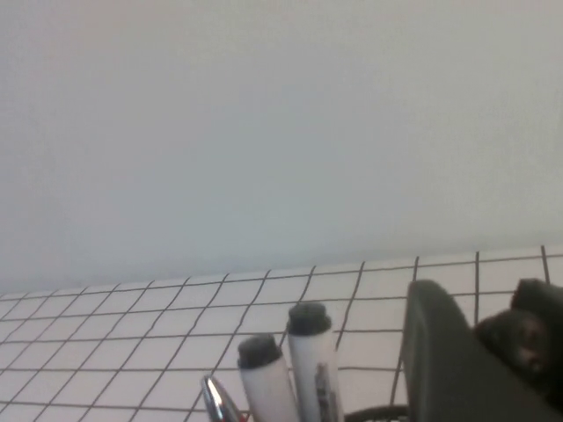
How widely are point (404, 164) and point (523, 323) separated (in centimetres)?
33.6

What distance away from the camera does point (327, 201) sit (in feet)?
1.54

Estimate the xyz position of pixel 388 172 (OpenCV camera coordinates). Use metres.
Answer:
(0.094, -0.037, 0.440)

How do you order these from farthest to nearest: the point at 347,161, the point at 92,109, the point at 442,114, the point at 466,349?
the point at 92,109, the point at 347,161, the point at 442,114, the point at 466,349

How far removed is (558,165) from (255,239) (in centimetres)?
26.4

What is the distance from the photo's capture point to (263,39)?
41.1cm

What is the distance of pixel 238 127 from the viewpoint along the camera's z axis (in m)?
0.46

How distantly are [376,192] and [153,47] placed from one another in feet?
0.73

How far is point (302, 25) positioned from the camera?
399 mm

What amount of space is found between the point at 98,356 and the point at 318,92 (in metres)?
0.30

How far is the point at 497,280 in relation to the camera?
0.41 metres

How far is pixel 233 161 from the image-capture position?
47.6 cm

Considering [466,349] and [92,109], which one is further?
[92,109]

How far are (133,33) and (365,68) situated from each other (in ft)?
0.63

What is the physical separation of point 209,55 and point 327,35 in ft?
0.32

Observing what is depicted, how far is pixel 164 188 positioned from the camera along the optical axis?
1.684ft

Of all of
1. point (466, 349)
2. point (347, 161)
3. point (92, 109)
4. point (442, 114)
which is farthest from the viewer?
point (92, 109)

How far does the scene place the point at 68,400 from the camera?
0.44m

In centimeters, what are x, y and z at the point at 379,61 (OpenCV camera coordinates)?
(7.8, -11.5, 39.6)

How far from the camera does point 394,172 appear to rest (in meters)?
0.44

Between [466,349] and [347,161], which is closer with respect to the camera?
[466,349]

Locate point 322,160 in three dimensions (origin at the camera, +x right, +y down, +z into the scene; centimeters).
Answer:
(4.1, -4.8, 45.1)

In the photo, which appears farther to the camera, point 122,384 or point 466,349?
point 122,384
